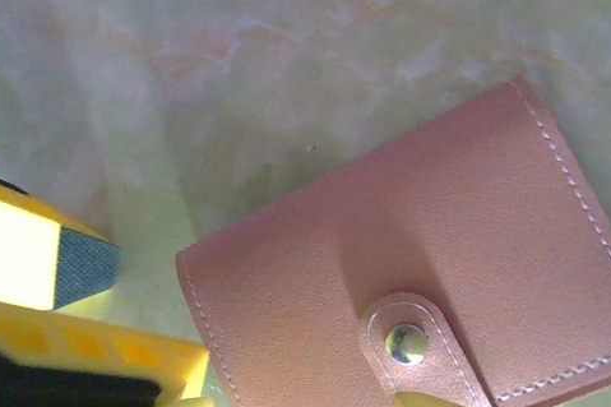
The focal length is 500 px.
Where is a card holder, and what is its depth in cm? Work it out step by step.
Location: (420, 299)
Edge pixels: (230, 399), (603, 213)
Span in the image = sqrt((603 - 230)^2 + (399 - 213)^2) = 417 px
Actual span: about 10.5 cm
Depth = focal length * actual span / span in the image = 500 * 10.5 / 417 = 12.6 cm
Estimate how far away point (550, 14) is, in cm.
13.3
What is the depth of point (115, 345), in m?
0.098
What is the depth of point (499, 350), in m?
0.116
